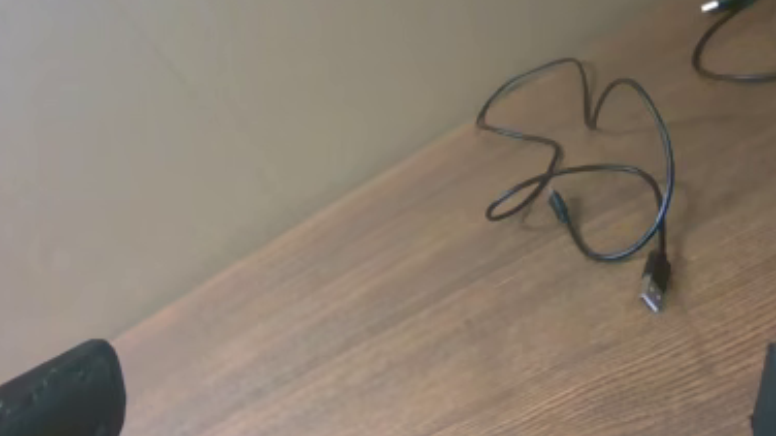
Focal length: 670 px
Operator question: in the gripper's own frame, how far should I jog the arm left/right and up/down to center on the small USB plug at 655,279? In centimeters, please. Shift 10.2 cm to the right and 13.7 cm down.
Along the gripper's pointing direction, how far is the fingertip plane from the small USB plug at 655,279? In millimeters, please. About 203 mm, forward only.
